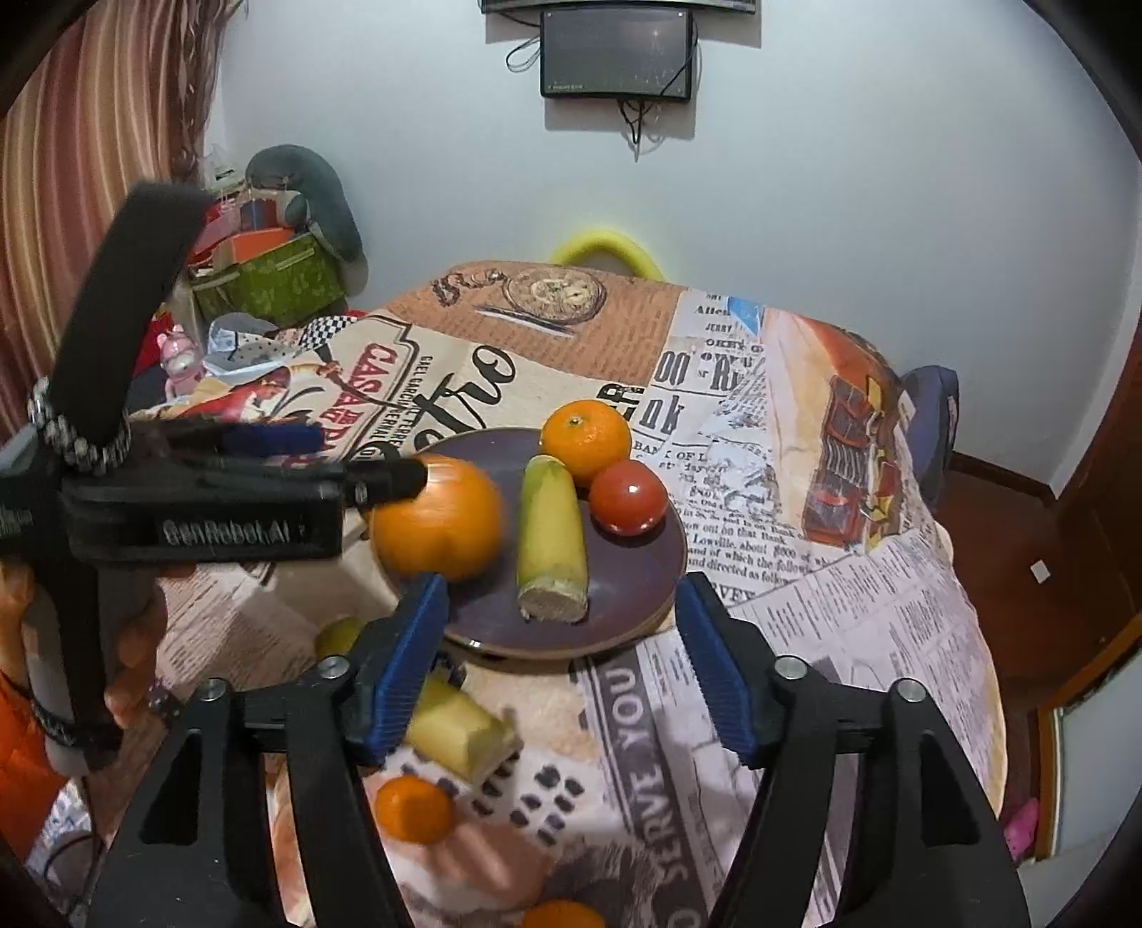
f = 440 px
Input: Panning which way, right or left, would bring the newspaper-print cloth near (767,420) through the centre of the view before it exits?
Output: right
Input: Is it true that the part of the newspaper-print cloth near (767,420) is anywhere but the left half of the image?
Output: yes
